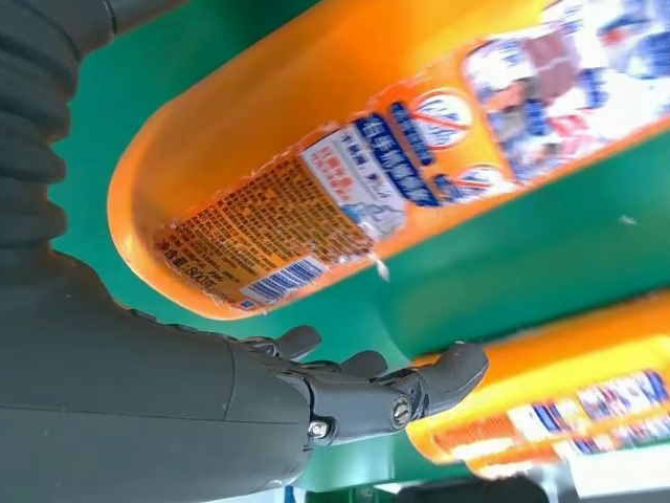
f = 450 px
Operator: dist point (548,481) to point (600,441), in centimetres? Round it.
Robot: ~61 centimetres
